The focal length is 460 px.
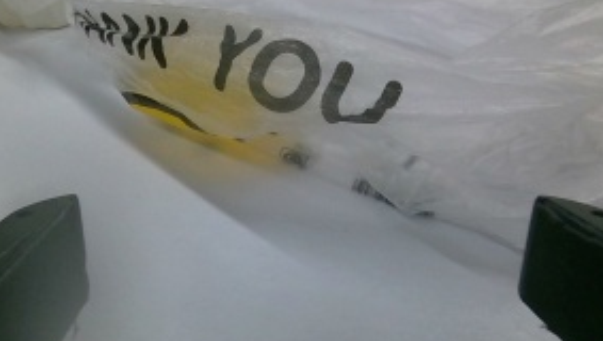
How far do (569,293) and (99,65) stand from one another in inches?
11.78

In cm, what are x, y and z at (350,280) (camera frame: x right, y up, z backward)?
(1.8, -4.0, -17.0)

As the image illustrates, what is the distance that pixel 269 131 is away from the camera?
19.2 centimetres

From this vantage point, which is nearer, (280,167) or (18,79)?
(280,167)

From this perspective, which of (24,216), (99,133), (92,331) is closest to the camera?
(24,216)

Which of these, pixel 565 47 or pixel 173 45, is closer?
pixel 565 47

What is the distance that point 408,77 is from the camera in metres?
0.159

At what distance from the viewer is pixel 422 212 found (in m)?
0.193

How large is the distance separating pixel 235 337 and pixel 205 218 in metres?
0.058

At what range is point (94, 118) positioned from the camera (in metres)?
0.253

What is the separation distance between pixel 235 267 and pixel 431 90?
0.095 metres

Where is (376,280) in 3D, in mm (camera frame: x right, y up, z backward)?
(27, -40, -170)

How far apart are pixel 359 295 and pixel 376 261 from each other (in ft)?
0.056

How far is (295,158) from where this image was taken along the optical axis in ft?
0.717

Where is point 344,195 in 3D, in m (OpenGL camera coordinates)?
(0.018, -0.011, -0.205)

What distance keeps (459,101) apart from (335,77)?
0.138 feet

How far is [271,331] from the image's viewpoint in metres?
0.154

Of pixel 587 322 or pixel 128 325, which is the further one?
pixel 128 325

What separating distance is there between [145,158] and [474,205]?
0.494 feet

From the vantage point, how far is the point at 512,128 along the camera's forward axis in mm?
168

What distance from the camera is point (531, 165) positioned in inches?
7.00

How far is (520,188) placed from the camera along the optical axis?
0.182 meters

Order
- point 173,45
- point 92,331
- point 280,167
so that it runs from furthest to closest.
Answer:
point 280,167
point 173,45
point 92,331
